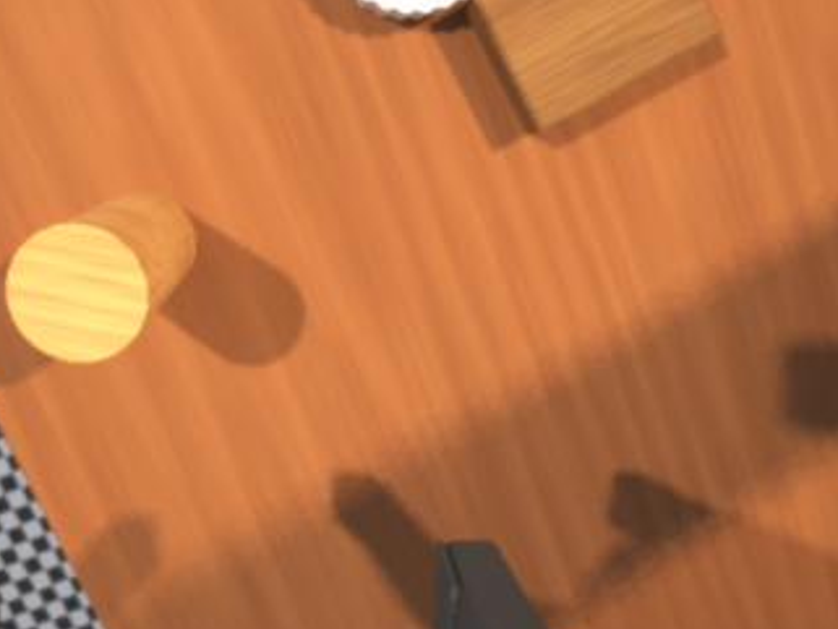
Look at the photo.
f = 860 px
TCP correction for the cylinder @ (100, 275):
4 cm left, then 4 cm up
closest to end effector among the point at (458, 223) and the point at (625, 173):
the point at (458, 223)
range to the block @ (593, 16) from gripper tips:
20 cm
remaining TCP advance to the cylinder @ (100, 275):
7 cm
